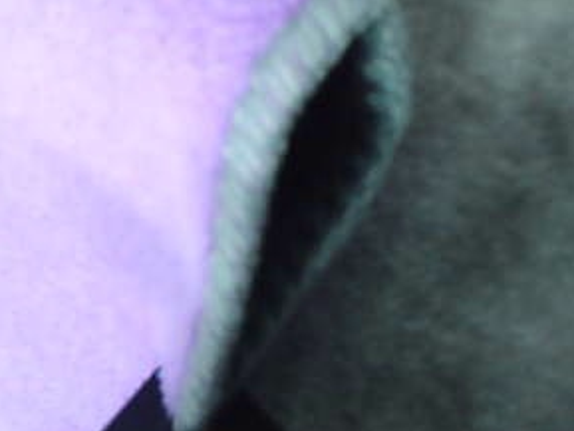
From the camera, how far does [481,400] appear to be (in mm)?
105

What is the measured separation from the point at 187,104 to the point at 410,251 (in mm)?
32

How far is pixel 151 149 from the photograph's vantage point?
0.107m

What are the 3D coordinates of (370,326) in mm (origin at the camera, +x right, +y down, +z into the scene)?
(10, 14, 113)

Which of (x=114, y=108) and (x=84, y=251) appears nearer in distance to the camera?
(x=114, y=108)

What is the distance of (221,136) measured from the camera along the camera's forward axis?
9.6cm

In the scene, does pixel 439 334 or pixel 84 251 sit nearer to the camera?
pixel 439 334

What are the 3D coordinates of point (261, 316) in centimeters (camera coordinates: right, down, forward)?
(-0.3, 1.3, 11.7)

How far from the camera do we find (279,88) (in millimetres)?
92

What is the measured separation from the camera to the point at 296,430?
0.397ft

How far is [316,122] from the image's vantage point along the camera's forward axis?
0.109 metres

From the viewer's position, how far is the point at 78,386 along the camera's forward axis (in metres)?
0.141

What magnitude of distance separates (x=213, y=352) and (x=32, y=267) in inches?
2.20

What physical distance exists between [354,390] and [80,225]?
1.91 inches

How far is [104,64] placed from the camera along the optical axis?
110 millimetres

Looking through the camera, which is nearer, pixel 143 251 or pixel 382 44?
pixel 382 44

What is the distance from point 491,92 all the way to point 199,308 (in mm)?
40

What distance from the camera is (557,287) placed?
0.324ft

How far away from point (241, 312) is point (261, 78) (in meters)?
0.027

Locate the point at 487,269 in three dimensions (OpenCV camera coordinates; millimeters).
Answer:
(22, 6, 103)

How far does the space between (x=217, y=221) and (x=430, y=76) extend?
1.21 inches
